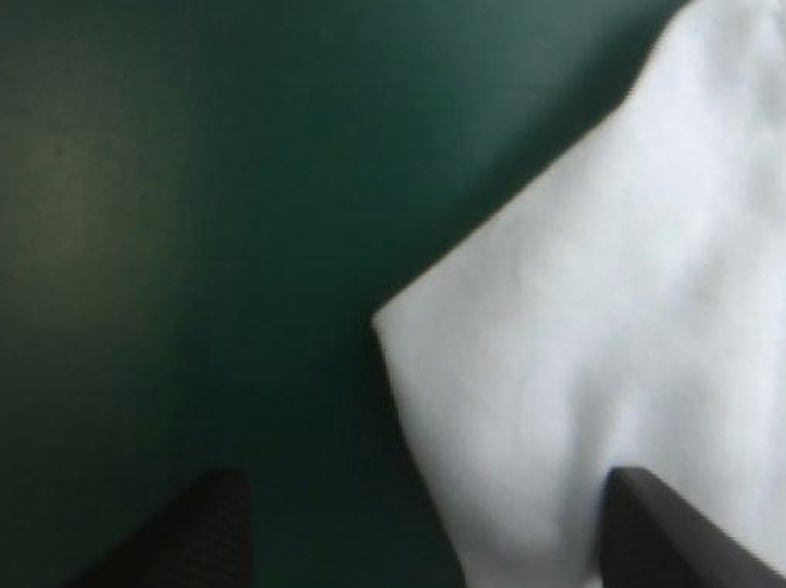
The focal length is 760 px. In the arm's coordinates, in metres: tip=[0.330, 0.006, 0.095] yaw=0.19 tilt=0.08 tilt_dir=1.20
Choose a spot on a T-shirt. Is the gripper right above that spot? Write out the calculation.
T-shirt: at (687, 309)
Going straight down, the gripper lands at: (432, 488)
Offset right in the picture ≈ 0.045 m
Offset up in the picture ≈ 0.028 m
Picture right, in the arm's axes = (cos(yaw), sin(yaw)) = (cos(0.19), sin(0.19)) = (0.982, 0.189)
Picture up, in the arm's axes = (-sin(yaw), cos(yaw)) = (-0.189, 0.982)
Move = offset right × picture right + offset up × picture up = 0.045 × (0.982, 0.189) + 0.028 × (-0.189, 0.982) = (0.039, 0.036) m
Goal = tip + move = (0.330, 0.006) + (0.039, 0.036) = (0.369, 0.042) m
Distance to move = √(0.039² + 0.036²) = 0.053 m
Lined up (within 0.02 m)? 0.053 ≥ 0.02, so no
